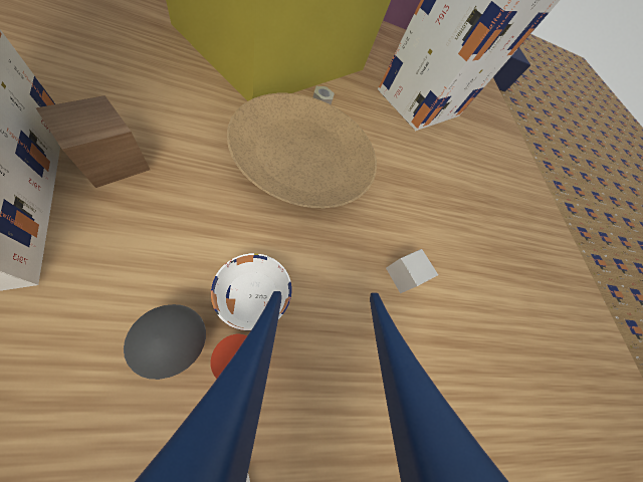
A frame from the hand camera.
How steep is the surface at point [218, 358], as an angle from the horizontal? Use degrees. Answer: roughly 0 deg
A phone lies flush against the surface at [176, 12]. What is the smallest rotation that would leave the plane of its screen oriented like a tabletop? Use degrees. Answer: roughly 90 deg
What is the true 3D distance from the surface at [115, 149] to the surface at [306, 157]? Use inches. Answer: roughly 7 in
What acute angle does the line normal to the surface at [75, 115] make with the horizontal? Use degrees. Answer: roughly 90 deg
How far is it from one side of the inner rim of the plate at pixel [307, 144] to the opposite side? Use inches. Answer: roughly 6 in
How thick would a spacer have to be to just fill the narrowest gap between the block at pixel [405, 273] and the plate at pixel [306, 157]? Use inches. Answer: roughly 3 in
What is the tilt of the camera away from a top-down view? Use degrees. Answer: roughly 30 deg
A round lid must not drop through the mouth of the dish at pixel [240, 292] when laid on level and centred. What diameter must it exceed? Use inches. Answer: roughly 2 in
